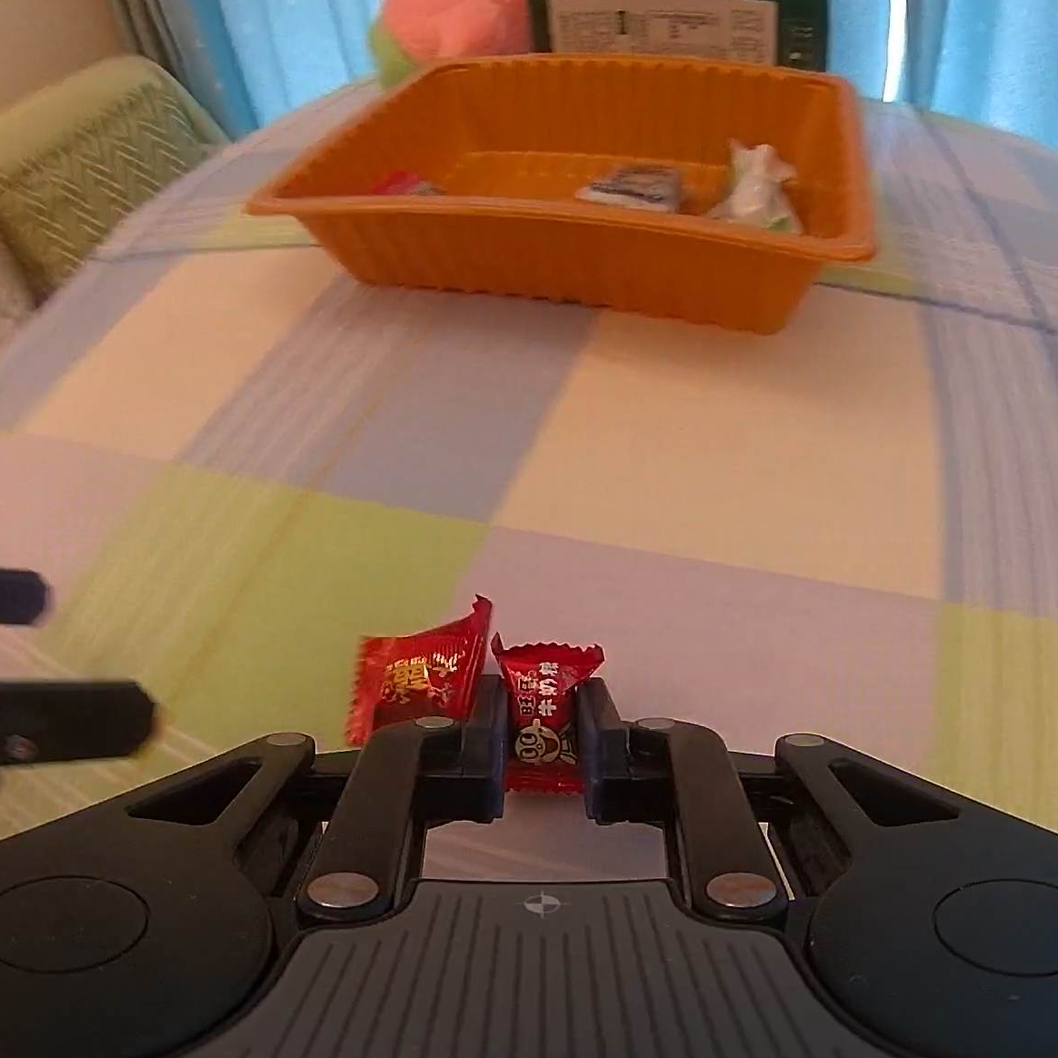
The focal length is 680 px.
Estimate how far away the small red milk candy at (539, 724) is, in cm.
14.5
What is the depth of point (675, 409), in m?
0.245
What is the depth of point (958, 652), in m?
0.173
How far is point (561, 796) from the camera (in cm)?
16.3
